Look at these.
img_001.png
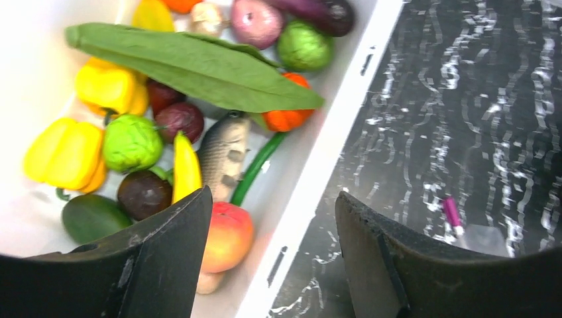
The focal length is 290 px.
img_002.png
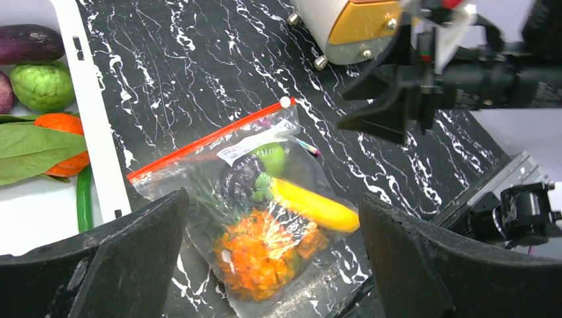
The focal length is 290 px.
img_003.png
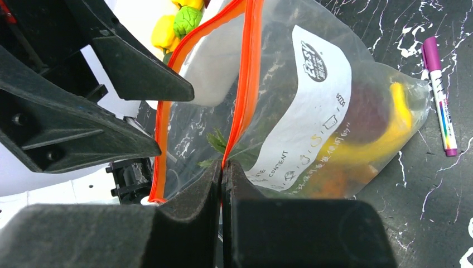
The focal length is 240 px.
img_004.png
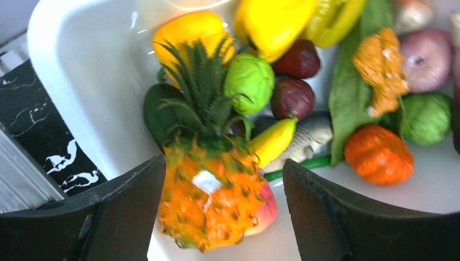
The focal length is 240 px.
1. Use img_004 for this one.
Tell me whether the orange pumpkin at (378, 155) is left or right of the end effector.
Aligning the TCP with the orange pumpkin at (378, 155) requires a shift to the right.
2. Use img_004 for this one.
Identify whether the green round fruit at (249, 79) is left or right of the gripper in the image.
To bring the tool in line with the green round fruit at (249, 79), nudge it right.
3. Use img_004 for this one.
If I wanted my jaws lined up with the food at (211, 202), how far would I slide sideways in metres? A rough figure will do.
Taken left-right from the claw, the food at (211, 202) is located 0.01 m left.
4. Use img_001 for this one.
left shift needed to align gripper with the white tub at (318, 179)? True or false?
False
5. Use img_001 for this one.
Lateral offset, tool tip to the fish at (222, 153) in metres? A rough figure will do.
Centering the tool tip on the fish at (222, 153) calls for a sideways translation of 0.06 m left.
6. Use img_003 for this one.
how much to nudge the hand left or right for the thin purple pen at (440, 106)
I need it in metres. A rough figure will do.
The lateral shift required before the jaws line up with the thin purple pen at (440, 106) is 0.24 m right.
